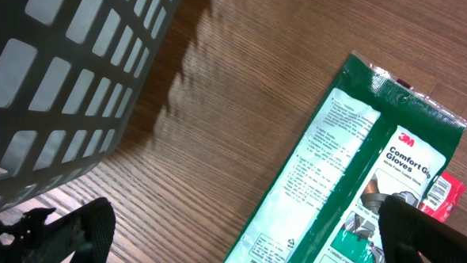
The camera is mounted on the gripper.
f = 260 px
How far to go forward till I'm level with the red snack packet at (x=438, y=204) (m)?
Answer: 0.117 meters
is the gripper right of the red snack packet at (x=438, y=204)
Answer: No
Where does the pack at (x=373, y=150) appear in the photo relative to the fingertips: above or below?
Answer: Above
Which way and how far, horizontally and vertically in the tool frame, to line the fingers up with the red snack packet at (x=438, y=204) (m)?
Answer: Right by 0.186 meters and down by 0.110 meters
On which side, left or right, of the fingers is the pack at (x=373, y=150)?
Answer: Right
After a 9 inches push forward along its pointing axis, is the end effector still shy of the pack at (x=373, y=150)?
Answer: No
